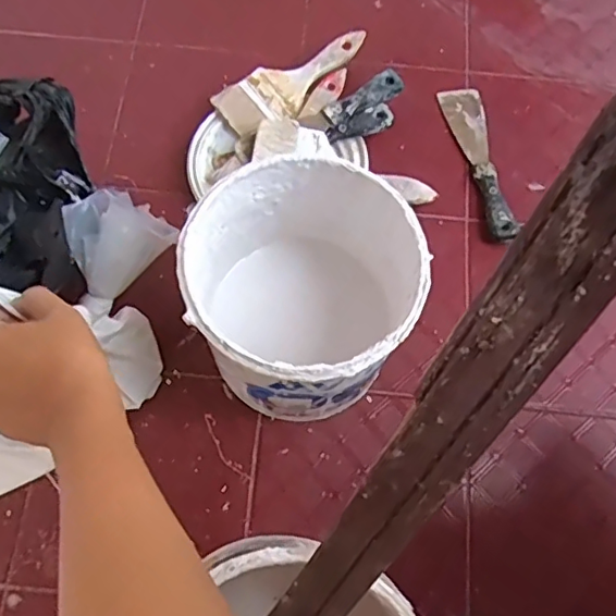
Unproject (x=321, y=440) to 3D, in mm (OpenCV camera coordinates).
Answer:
(13, 126, 579)

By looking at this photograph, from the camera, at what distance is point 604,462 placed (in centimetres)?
58.2

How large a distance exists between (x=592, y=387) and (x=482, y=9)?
498mm

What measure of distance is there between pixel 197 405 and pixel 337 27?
0.49m

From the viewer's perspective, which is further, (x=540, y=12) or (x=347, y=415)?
(x=540, y=12)

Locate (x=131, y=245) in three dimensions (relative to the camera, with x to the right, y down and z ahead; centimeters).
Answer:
(-16.2, -5.7, 55.6)

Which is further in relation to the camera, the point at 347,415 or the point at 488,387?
the point at 347,415

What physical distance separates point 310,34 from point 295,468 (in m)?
0.53

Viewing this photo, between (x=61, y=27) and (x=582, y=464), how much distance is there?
0.80 metres

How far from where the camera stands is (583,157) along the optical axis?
0.21m

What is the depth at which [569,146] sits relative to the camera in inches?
27.92

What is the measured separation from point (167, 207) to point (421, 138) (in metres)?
0.30

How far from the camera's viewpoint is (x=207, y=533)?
53.9 centimetres

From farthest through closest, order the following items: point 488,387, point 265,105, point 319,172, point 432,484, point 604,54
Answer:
point 604,54 → point 265,105 → point 319,172 → point 432,484 → point 488,387

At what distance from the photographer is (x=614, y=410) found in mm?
601

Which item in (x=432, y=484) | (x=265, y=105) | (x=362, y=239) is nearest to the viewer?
(x=432, y=484)

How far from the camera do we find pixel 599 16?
784 millimetres

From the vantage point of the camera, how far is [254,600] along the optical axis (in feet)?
1.70

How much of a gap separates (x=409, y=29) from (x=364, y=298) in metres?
0.39

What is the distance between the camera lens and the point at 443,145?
697 millimetres

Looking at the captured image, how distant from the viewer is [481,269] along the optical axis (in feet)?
2.12

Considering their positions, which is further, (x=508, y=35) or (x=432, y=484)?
(x=508, y=35)

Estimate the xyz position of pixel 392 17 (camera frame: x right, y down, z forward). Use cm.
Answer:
(10.6, -36.6, 76.4)
